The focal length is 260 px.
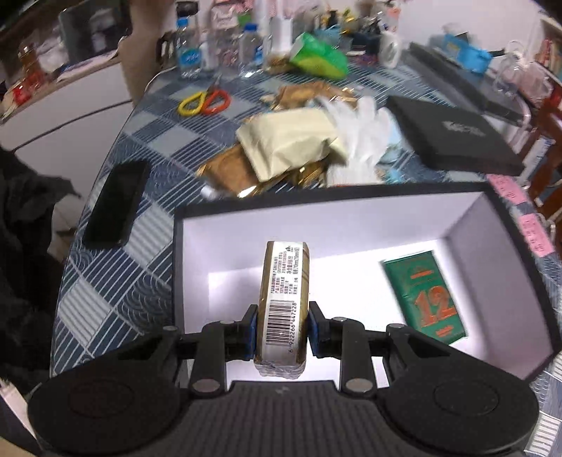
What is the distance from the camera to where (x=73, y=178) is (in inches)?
31.28

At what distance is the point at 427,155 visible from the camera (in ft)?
1.238

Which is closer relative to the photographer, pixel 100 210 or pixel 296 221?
pixel 296 221

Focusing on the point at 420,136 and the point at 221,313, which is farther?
the point at 420,136

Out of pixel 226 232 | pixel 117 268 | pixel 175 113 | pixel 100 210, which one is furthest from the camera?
pixel 175 113

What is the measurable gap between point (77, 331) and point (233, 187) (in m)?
0.266

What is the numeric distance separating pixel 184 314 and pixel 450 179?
1.480ft

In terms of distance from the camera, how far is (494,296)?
0.739 ft

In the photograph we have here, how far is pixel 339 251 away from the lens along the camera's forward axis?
0.914ft

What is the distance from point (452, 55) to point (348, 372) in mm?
1217

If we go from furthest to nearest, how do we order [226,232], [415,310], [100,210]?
1. [100,210]
2. [415,310]
3. [226,232]

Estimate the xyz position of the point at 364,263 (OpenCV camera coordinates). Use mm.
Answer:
(92, 19, 284)

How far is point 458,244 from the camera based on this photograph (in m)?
0.285

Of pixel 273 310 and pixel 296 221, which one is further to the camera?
pixel 296 221

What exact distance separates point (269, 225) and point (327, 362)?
139mm

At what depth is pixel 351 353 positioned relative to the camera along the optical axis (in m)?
0.076

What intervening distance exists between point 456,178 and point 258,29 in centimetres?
58.4

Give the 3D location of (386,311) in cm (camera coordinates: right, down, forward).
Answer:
(11.1, 6.8, 25.6)

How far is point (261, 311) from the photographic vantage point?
0.125 meters

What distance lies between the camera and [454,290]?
0.877 ft

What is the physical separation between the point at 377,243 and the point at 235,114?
35.8 cm

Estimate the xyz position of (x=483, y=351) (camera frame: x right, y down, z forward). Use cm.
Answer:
(24.0, 12.4, 22.5)

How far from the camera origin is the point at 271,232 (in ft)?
0.741
